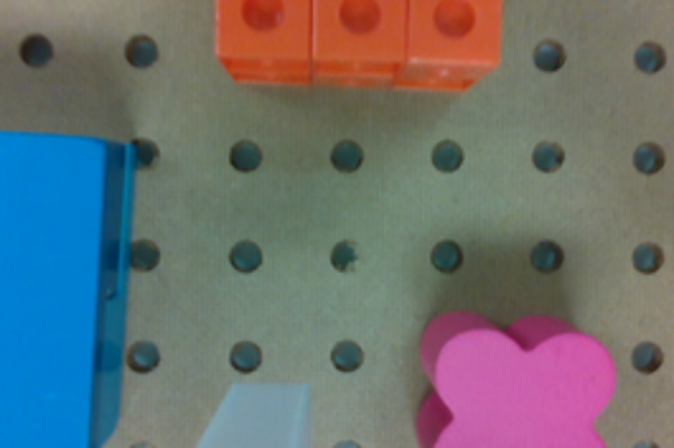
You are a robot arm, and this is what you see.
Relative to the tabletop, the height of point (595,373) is 1.1 inches.
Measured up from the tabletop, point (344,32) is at 1.5 inches.
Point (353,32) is 1.5 inches above the tabletop.
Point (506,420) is 1.1 inches above the tabletop.
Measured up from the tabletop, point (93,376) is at 1.1 inches.
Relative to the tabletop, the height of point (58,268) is 1.2 inches.
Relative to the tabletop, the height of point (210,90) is 0.0 inches.
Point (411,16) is 1.5 inches above the tabletop.
